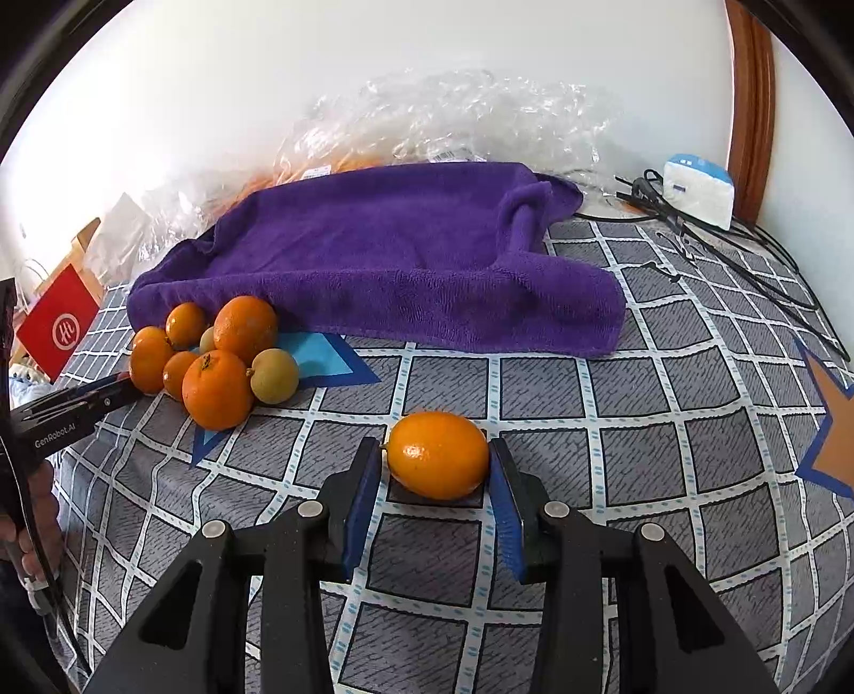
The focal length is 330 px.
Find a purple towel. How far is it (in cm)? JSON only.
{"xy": [431, 254], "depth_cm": 21.8}
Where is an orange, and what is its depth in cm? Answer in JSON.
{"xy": [437, 454], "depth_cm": 10.0}
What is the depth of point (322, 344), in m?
0.180
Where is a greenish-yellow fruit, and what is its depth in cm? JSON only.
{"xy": [274, 379], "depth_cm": 14.5}
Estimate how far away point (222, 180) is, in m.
0.361
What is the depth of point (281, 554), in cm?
5.6
